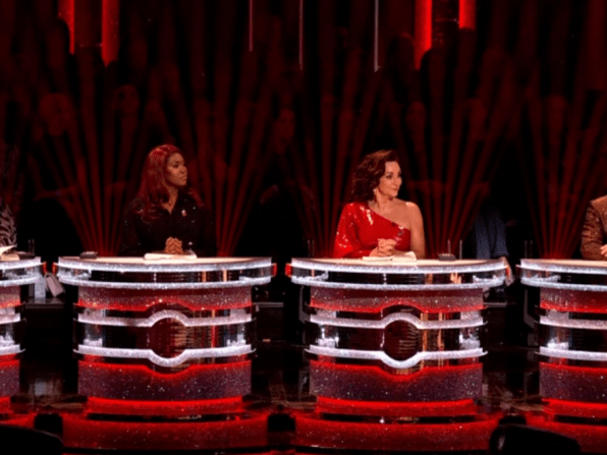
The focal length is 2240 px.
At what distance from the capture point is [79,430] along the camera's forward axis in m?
11.5

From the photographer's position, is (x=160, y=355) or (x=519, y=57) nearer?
(x=160, y=355)

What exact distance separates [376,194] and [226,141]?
20.7 ft

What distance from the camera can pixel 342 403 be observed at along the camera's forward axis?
12.1m

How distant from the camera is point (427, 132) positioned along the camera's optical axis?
18850 millimetres

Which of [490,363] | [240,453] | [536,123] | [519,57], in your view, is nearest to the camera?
[240,453]

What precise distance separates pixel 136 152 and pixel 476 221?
294 centimetres

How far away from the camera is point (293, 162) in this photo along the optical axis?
1784cm

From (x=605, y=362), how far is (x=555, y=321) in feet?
1.26

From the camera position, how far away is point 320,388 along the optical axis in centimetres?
1225

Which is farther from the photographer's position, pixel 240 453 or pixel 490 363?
pixel 490 363

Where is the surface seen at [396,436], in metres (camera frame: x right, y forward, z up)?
(0.48, 11.49, -1.07)

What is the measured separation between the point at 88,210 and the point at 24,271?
5.43m

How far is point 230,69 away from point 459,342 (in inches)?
342

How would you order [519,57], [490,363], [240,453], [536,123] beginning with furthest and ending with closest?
[519,57] > [536,123] > [490,363] > [240,453]

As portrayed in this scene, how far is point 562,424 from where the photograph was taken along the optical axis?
11.7 m

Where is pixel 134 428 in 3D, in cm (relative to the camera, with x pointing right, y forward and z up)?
(-86, 1146, -103)

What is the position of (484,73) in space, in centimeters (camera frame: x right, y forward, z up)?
(152, 1887, 129)

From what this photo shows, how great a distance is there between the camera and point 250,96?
19.4m

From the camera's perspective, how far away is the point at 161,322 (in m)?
11.8

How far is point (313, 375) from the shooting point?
12317 millimetres

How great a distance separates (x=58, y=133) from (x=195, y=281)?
6170 mm

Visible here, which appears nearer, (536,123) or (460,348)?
(460,348)
